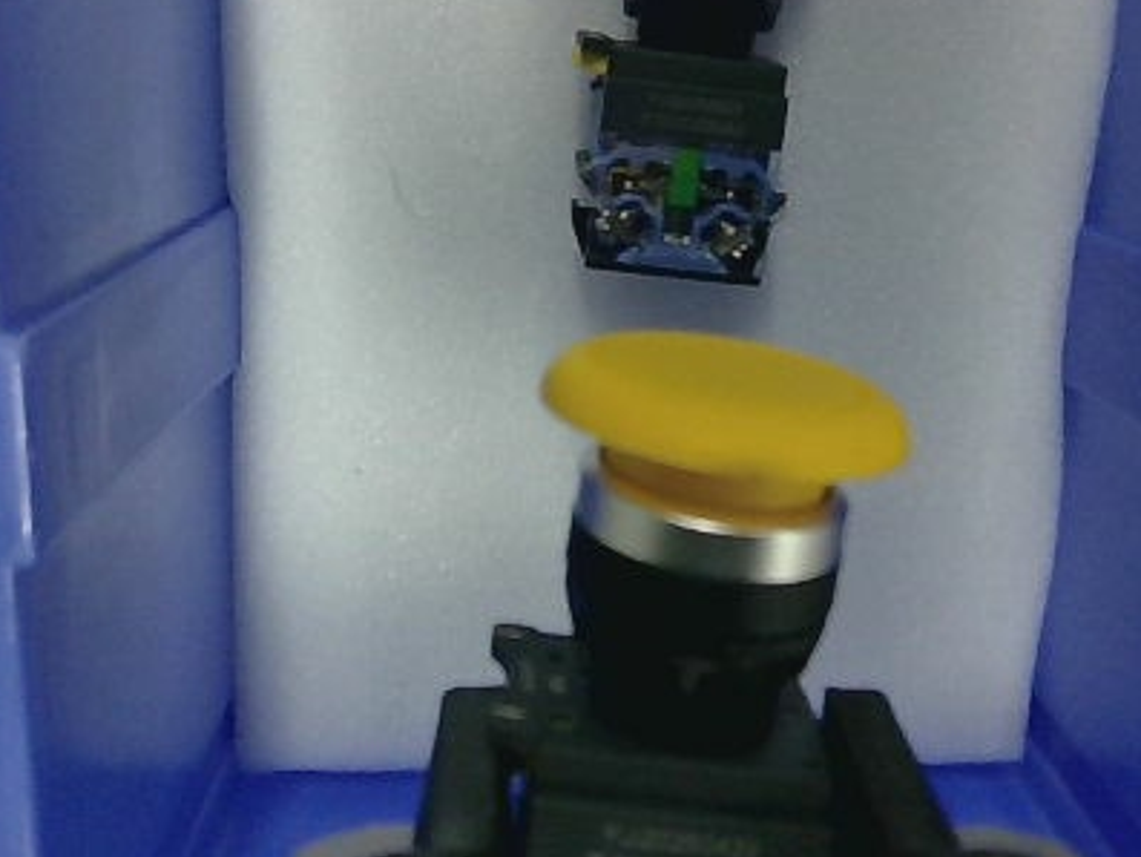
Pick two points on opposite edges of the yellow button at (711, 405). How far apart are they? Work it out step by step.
Real size ≈ 4.1 cm
Edges: (544, 381), (905, 433)
Size in the image = √((905 - 544)² + (433 - 381)²) = 365 px
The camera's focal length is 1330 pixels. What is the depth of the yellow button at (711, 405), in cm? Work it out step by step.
Distance = focal length · real size / size in the image = 1330 · 4.1 / 365 = 14.9 cm
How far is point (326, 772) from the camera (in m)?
0.275
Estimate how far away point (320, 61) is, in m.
0.246
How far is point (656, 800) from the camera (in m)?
0.139
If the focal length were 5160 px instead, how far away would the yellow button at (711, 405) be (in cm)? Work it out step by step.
Distance = focal length · real size / size in the image = 5160 · 4.1 / 365 = 58.0 cm
